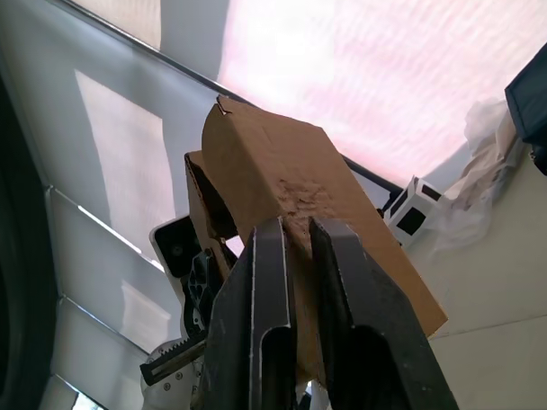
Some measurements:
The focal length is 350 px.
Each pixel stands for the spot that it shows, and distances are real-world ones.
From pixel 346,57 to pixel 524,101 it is 21.8in.
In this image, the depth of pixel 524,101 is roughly 17.2in.
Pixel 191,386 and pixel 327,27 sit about 34.4in from each other.
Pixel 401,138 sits 39.1in from the camera.
